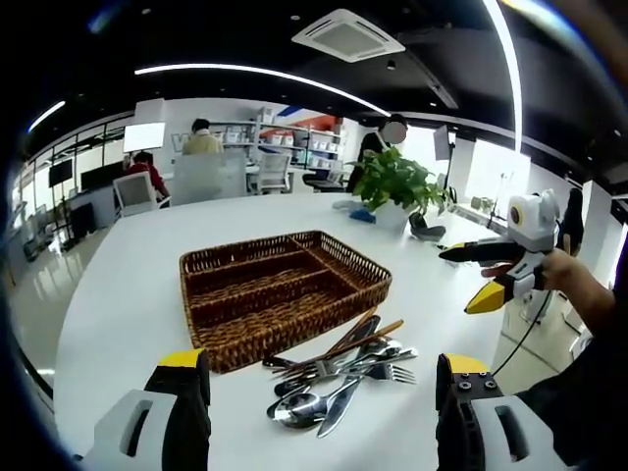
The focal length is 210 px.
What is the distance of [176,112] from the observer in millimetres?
2731

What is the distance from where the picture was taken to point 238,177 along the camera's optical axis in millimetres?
1065

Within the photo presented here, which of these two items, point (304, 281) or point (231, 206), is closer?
point (304, 281)

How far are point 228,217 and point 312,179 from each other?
1.685 metres

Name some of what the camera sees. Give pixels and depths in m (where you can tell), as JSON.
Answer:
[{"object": "white table", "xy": [128, 294]}, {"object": "empty wicker tray", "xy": [280, 289], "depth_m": 0.324}]

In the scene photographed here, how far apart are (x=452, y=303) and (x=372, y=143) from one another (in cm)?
138.3

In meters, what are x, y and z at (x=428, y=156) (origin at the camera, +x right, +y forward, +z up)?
(2.334, 3.903, 2.191)

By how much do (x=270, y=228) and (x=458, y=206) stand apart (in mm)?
3029

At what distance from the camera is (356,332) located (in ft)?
1.002

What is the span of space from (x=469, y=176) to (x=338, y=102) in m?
3.498

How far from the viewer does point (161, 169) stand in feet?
9.975

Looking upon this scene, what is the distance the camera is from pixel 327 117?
444.1 centimetres

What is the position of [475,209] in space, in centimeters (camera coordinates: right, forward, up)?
(259.4, 283.6, 75.7)

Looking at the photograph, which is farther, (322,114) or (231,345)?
(322,114)

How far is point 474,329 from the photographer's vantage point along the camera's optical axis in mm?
324

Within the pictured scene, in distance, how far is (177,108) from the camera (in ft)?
8.849

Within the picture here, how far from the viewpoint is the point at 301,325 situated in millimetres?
260

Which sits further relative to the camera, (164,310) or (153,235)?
(153,235)
